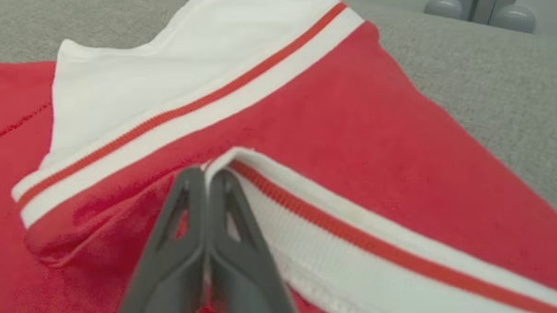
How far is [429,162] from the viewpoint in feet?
0.54

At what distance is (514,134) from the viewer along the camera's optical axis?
203mm

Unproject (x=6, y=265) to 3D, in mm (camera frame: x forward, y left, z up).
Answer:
(141, 90, -37)

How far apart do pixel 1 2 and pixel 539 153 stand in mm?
353

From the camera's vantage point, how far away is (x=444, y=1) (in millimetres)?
534

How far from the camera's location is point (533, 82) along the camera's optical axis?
0.23 m

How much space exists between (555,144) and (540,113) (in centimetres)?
2.1

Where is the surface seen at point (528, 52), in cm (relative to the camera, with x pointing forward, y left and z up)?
(25.6, -12.5, 5.3)

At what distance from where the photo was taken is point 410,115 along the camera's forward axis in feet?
0.58

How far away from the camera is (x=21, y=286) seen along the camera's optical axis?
136 millimetres

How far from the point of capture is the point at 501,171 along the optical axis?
17.0 cm

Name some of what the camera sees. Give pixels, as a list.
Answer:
- striped band (432, 294)

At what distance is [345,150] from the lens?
0.16 metres
